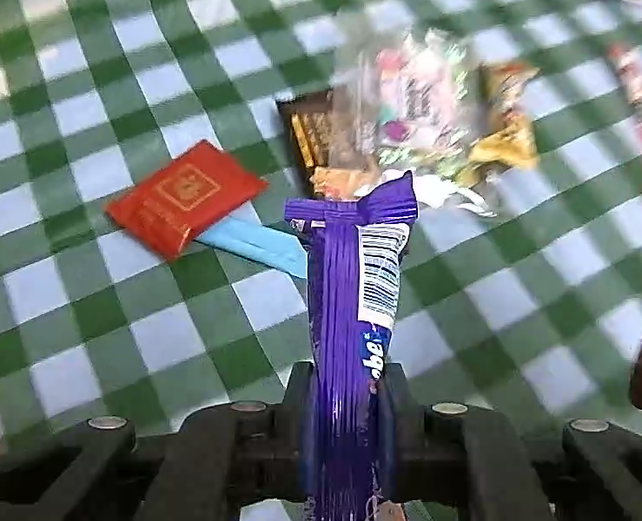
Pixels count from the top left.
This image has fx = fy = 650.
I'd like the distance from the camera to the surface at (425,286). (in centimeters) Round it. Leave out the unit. 36
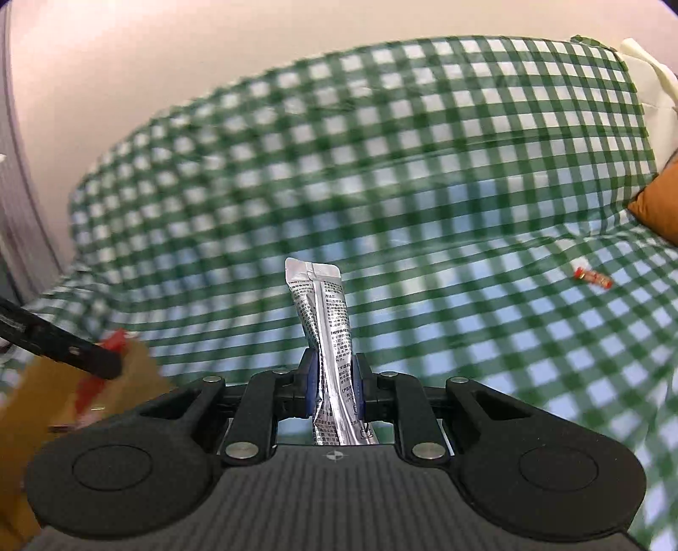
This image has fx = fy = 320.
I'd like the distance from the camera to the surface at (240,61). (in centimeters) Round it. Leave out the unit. 57
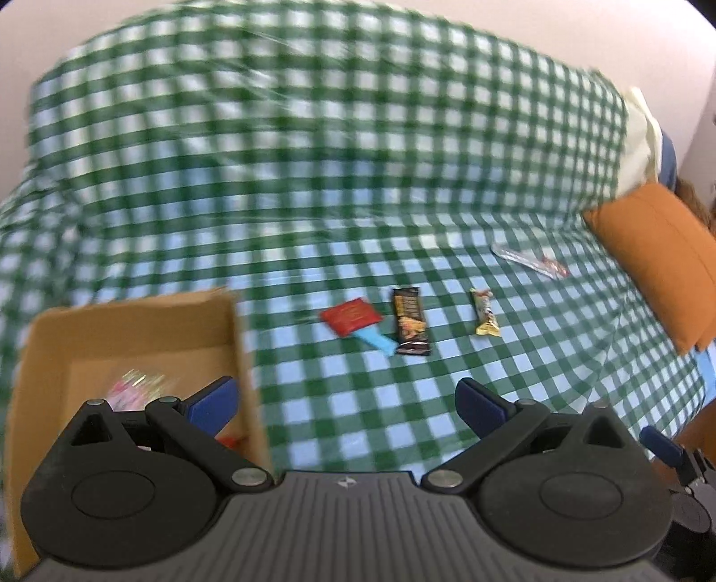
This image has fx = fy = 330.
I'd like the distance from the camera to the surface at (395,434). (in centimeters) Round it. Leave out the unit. 39
